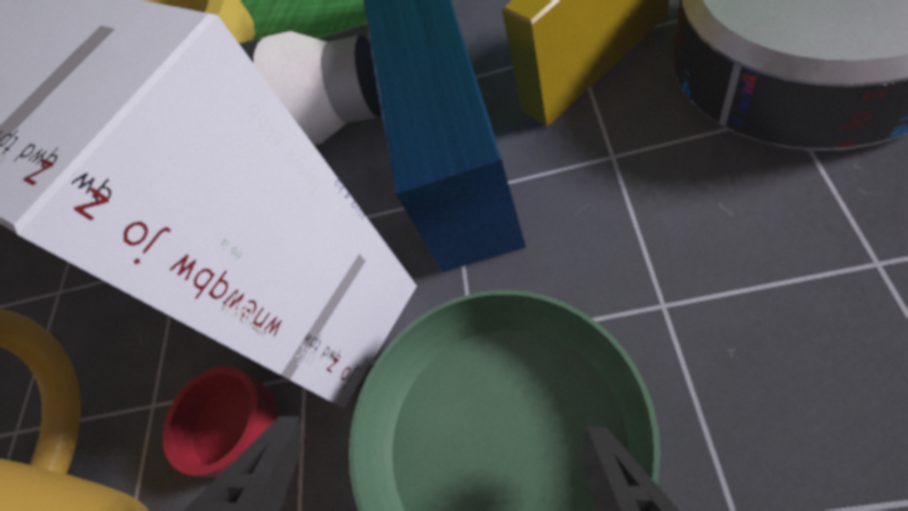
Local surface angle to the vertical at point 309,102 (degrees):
21
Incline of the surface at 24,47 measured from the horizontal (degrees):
0
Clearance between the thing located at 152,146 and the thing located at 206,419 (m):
0.006
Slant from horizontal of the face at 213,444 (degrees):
0
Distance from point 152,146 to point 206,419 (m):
0.114
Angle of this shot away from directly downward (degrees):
32
